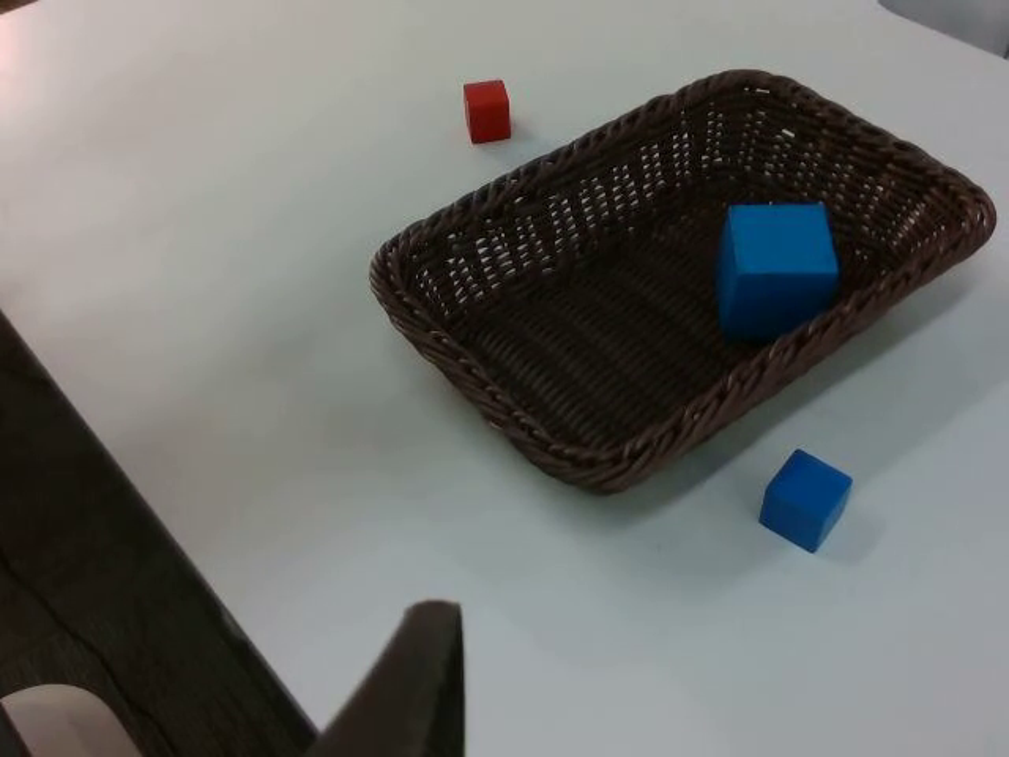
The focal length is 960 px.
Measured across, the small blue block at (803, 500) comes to 3.5 cm.
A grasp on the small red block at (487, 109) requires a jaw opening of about 3.1 cm.
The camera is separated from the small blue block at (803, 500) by 43.5 cm.
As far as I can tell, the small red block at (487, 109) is 66.2 cm from the camera.
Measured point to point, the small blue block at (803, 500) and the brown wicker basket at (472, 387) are 15.8 cm apart.
